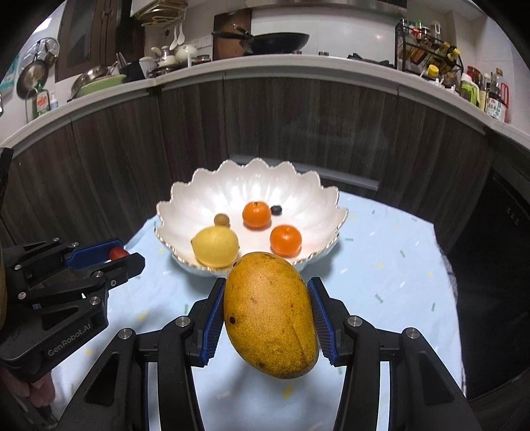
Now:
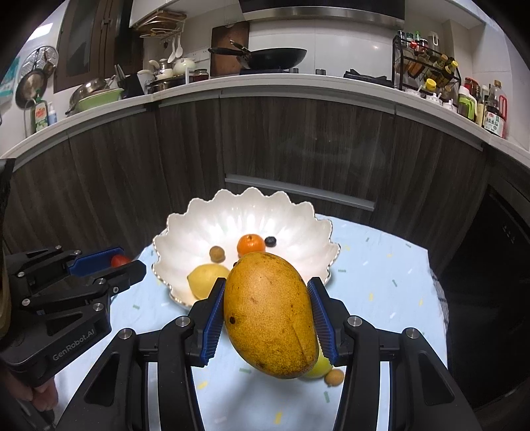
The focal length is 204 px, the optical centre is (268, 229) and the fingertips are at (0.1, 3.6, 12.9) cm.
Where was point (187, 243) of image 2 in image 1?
[190, 211]
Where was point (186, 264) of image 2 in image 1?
[189, 231]
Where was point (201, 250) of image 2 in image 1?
[204, 219]
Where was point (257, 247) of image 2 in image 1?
[263, 214]
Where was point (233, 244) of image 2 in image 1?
[238, 211]
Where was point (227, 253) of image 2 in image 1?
[232, 221]
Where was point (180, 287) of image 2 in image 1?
[183, 251]
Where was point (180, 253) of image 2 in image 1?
[183, 221]
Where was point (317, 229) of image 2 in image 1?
[324, 197]
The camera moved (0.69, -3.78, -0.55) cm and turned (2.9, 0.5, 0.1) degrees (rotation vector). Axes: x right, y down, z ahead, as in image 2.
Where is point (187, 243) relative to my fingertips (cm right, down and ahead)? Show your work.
Same point in image 1: (190, 211)
Lens distortion: small
Corrected for the turn = (190, 211) rotated by (-2.9, -0.5, -0.1) degrees = (188, 221)
Disparity in y = 221 - 243 = -22 px
Pixels from centre = 221 - 229 = -8 px
Depth = (focal length · move down - pixels from centre · move ahead) / disparity = (204 · (-3.78) - (-8) · (-0.55)) / (-22) = (-771.12 - 4.4) / (-22) = -775.52 / (-22) = 35.3 cm
Right of the camera ≈ -14.8 cm
Down from the camera ≈ 2.6 cm
From the fingertips = (right, down, depth) - fingertips = (-14.8, 2.6, 35.3) - (0.1, 3.6, 12.9) = (-14.9, -1.0, 22.4) cm
Would the fingertips close on that exact spot? no
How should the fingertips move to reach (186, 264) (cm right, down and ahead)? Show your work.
Same point in image 1: (189, 231)
Lens distortion: too large to triangulate
Depth ≈ 31.6 cm
Right of the camera ≈ -13.5 cm
Down from the camera ≈ 5.8 cm
From the fingertips = (right, down, depth) - fingertips = (-13.5, 5.8, 31.6) - (0.1, 3.6, 12.9) = (-13.6, 2.2, 18.7) cm
Would the fingertips close on that exact spot? no
